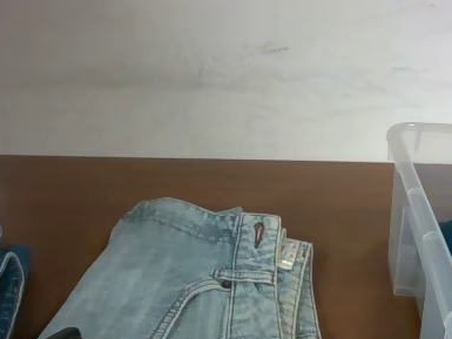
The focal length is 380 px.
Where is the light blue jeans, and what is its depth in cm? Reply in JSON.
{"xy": [186, 306], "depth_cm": 29.7}
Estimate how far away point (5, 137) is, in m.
0.652
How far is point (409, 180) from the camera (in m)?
0.258
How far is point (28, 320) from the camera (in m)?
0.328
